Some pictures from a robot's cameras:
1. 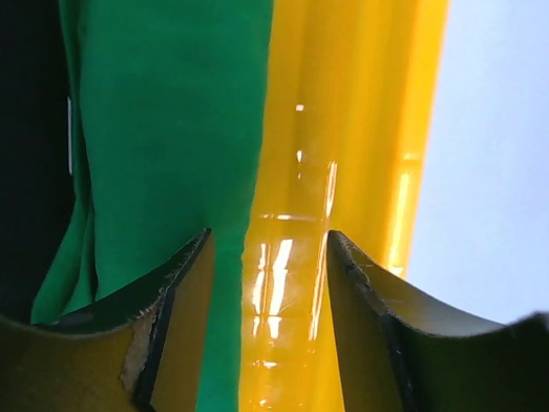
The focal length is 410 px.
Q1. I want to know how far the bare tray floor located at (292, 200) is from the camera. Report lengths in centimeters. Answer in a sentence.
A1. It's about 20.3 cm away.

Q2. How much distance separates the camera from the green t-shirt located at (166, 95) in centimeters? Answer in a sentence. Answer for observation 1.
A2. It's 13.7 cm away.

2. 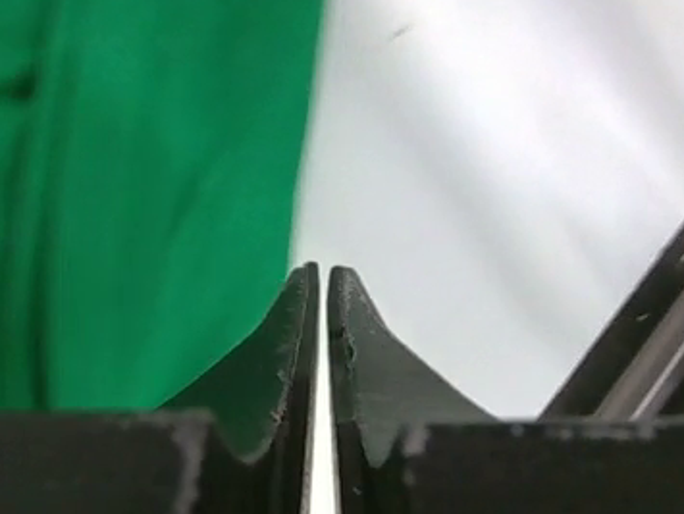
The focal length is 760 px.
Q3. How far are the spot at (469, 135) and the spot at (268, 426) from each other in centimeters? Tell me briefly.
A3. Looks like 24.2 cm.

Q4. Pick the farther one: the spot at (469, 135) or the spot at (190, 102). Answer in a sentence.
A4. The farther one is the spot at (469, 135).

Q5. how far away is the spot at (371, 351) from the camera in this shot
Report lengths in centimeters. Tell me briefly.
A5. Depth: 10.3 cm.

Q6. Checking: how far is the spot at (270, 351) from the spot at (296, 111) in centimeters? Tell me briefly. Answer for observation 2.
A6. approx 16.9 cm

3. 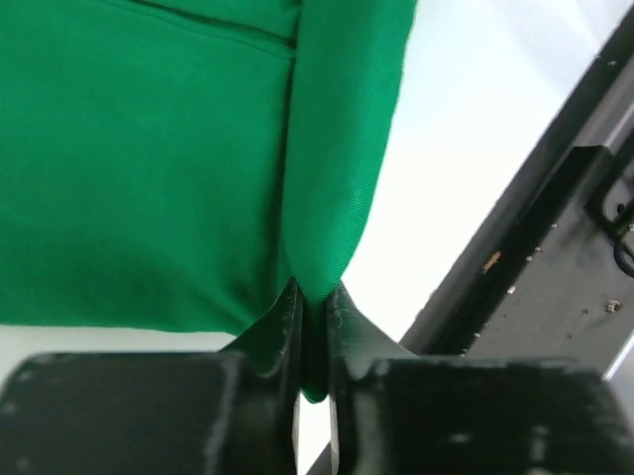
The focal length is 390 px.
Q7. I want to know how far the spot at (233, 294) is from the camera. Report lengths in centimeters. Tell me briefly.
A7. Roughly 15.6 cm.

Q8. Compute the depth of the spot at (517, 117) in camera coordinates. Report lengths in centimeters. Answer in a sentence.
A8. I'd say 19.6 cm.

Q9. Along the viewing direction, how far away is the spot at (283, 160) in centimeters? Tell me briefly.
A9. About 15.2 cm.

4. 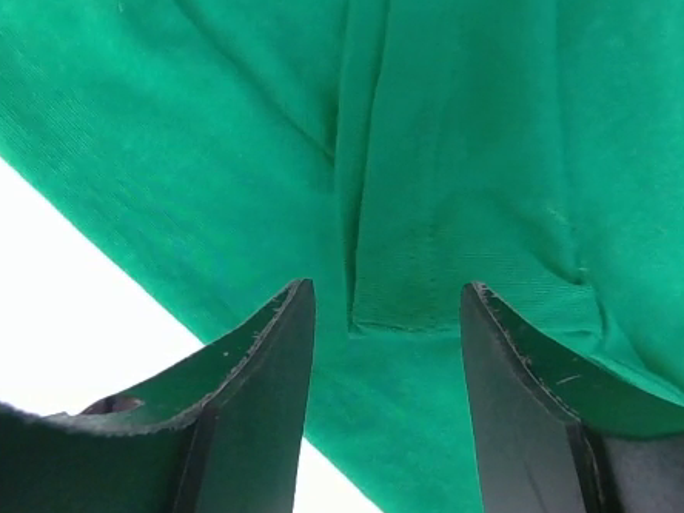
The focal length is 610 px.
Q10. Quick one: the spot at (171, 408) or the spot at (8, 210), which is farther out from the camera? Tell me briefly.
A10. Farther: the spot at (8, 210)

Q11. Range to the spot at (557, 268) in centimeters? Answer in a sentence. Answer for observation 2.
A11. It's about 32.8 cm away.

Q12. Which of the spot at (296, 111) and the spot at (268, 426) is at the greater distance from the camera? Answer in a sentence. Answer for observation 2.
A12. The spot at (296, 111) is more distant.

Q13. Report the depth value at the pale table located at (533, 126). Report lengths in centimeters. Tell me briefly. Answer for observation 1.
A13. Approximately 21.6 cm.

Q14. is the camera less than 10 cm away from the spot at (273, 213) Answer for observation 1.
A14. no

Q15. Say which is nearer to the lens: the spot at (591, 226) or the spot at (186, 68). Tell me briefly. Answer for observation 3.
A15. the spot at (186, 68)

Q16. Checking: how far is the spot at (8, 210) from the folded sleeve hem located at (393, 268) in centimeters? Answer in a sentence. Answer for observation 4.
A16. It's about 11.4 cm.

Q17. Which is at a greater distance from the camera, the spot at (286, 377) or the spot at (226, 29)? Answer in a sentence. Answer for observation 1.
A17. The spot at (286, 377) is farther.

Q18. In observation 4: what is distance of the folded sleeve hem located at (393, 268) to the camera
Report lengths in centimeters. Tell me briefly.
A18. Roughly 18.0 cm from the viewpoint.

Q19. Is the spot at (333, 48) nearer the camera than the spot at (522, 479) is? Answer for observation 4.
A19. no

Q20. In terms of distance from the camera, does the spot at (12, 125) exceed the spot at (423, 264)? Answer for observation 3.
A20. no

